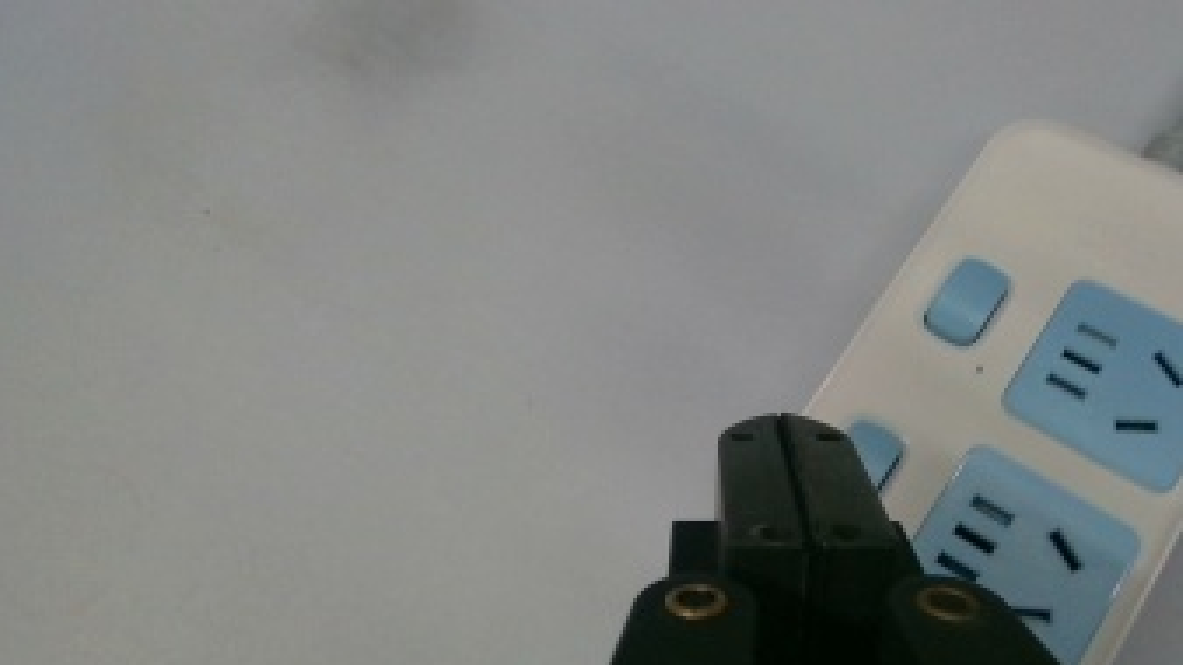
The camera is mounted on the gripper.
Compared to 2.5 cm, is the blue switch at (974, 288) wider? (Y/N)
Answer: N
